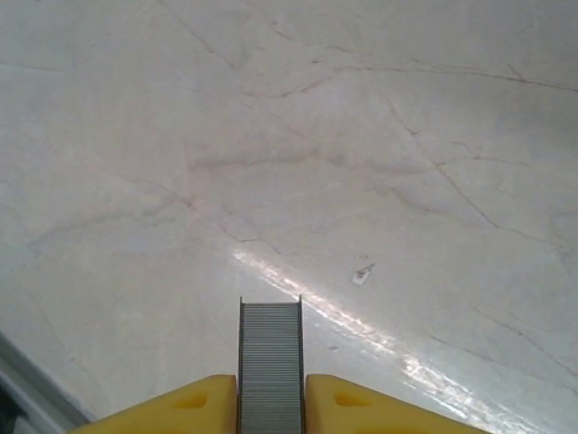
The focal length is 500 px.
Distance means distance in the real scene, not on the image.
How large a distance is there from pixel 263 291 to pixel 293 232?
0.106ft

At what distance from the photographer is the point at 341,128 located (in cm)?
20.0

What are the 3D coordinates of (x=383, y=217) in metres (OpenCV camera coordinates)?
(0.037, 0.000, 0.197)

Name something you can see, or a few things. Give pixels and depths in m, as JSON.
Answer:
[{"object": "staple strip", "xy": [270, 366], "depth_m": 0.096}]

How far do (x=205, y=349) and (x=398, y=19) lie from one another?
17.2cm

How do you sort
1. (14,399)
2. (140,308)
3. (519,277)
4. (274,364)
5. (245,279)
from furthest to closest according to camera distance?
(14,399), (140,308), (245,279), (519,277), (274,364)

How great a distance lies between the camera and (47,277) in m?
0.289

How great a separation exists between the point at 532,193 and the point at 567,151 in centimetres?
1.7

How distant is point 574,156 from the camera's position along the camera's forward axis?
0.168m

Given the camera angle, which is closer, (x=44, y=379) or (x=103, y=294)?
(x=103, y=294)

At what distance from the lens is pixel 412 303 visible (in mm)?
197

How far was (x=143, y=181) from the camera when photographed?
0.247m

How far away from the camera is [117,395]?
0.905ft

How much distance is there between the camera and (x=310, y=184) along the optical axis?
0.209 metres

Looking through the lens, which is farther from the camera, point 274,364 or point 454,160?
point 454,160

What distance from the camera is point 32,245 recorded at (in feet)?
0.955

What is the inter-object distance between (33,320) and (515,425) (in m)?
0.269

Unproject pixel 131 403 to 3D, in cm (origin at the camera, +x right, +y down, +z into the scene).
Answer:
(-8.9, 10.5, 27.2)
